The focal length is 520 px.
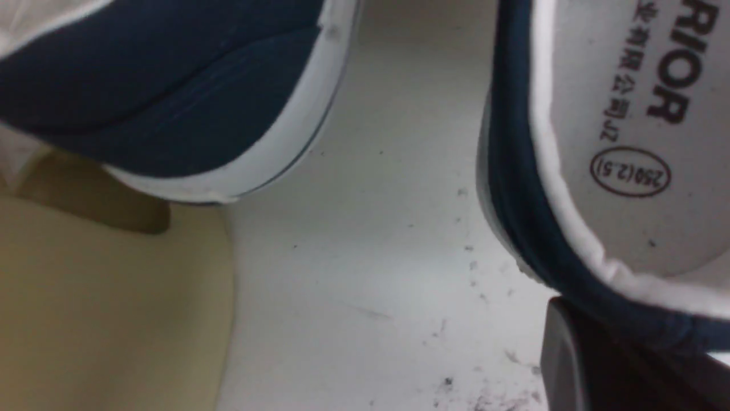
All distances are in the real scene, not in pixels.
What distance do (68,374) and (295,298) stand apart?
0.290 feet

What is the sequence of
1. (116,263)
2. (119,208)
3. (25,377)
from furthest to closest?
1. (119,208)
2. (116,263)
3. (25,377)

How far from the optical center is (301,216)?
0.751 ft

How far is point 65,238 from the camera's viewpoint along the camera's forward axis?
0.195m

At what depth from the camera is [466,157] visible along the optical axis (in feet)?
0.714

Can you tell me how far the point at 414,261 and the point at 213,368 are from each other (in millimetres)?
96

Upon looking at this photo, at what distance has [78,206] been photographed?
8.83 inches

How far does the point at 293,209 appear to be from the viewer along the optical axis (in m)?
0.230

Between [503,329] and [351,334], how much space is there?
0.207 feet

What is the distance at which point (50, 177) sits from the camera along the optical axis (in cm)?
22.7

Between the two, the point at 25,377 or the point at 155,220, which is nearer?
the point at 25,377

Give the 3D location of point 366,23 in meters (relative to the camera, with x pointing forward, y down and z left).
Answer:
(0.231, -0.083, -0.001)

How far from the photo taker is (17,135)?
0.261 m

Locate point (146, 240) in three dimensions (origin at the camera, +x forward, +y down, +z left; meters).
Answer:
(0.202, 0.012, 0.085)

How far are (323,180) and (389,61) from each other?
0.195ft

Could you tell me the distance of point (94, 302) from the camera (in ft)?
0.614

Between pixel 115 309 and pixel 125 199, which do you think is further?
pixel 125 199

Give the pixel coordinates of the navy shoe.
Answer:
(171, 97)
